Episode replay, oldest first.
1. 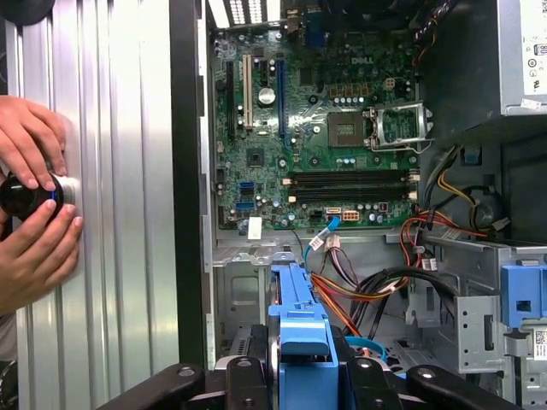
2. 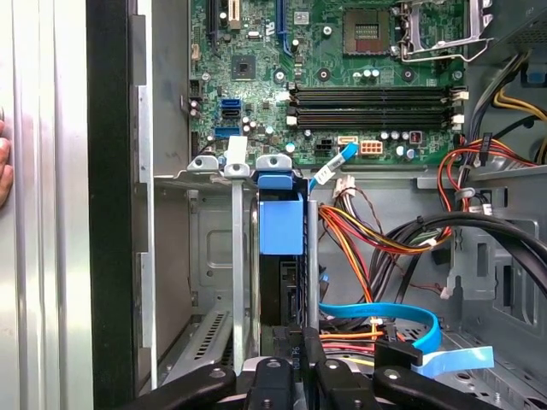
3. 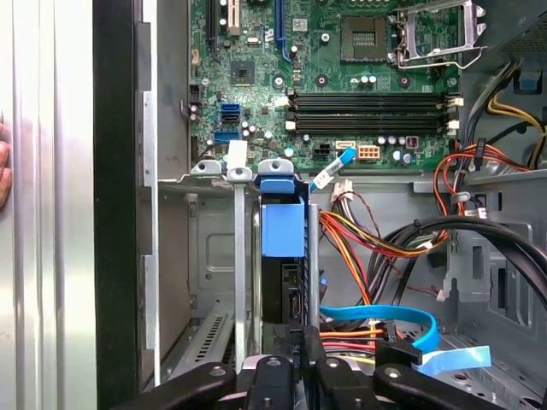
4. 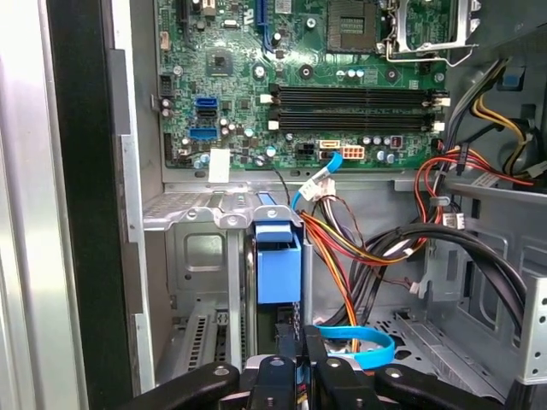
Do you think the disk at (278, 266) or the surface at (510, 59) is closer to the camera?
The disk at (278, 266).

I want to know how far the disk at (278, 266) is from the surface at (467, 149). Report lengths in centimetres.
21 cm.

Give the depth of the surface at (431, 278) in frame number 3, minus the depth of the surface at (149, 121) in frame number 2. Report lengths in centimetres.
17 cm.

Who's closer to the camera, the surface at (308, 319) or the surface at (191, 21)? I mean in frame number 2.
The surface at (308, 319).

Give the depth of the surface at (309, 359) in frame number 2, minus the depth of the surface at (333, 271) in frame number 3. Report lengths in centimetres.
-20 cm.

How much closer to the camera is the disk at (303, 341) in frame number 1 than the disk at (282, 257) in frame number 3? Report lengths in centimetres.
6 cm.

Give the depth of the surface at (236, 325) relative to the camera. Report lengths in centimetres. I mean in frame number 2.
17 cm.

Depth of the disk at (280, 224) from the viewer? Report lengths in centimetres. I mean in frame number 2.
16 cm.

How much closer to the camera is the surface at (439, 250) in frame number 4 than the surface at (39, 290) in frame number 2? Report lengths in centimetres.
5 cm.

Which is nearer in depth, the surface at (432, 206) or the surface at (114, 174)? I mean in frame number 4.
The surface at (114, 174).

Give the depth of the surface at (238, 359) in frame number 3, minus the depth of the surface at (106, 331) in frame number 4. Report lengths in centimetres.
3 cm.

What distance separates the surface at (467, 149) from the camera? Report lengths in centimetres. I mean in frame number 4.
28 cm.

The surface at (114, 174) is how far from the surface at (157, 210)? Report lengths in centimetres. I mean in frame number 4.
6 cm.

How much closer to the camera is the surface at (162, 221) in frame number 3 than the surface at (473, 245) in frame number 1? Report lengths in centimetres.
5 cm.

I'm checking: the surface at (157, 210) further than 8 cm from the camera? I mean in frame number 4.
Yep.

